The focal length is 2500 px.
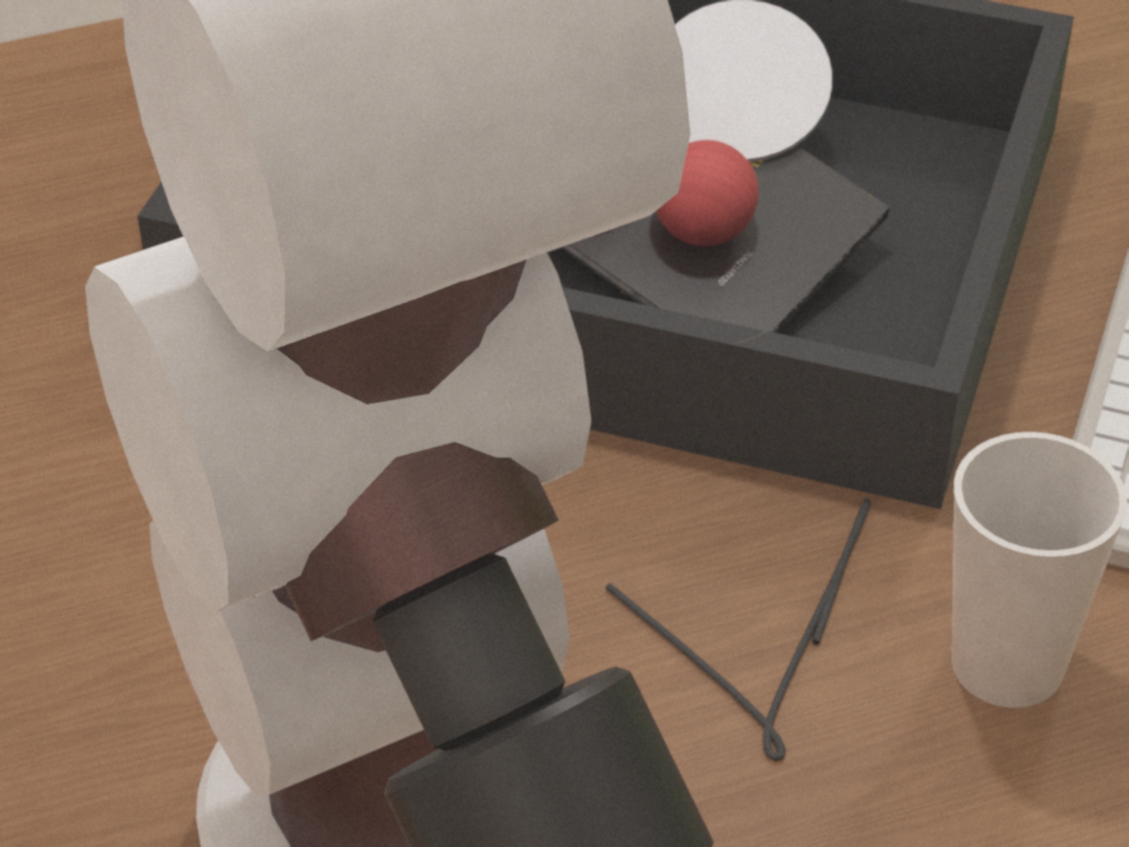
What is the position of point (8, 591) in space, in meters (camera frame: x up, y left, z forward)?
(-0.076, 0.251, 1.130)

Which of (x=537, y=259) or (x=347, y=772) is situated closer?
(x=537, y=259)

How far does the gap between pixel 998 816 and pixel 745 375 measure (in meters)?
0.235

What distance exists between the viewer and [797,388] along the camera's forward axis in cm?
114.1

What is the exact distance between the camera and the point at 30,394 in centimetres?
122.1

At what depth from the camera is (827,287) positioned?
4.171ft

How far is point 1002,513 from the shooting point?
1070mm

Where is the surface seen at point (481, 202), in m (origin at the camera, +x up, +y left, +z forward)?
(0.057, 0.022, 0.650)

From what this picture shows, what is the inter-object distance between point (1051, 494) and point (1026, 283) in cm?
24.1

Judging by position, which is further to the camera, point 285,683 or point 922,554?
point 922,554

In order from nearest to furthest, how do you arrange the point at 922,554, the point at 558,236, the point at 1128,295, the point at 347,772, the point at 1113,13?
the point at 558,236 → the point at 347,772 → the point at 922,554 → the point at 1128,295 → the point at 1113,13

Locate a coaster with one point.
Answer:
[753, 77]

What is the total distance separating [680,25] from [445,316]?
0.636m

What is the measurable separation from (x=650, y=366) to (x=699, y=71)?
0.676 feet

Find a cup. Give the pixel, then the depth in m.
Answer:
(1021, 587), 1.016 m

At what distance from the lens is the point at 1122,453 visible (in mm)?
1167

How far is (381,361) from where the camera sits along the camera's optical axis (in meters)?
0.706

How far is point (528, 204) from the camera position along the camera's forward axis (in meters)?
0.660

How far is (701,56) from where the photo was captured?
1296 millimetres
